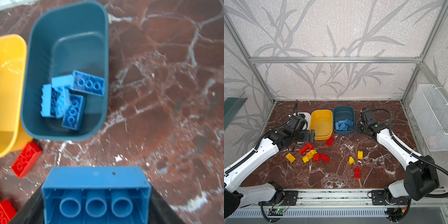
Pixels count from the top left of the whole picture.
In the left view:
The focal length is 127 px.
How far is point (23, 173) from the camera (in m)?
0.269
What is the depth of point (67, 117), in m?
0.257
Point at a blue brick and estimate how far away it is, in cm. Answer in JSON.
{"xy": [94, 180], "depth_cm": 8.9}
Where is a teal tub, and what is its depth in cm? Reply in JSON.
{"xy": [75, 25], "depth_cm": 28.1}
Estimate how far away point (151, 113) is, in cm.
23.8
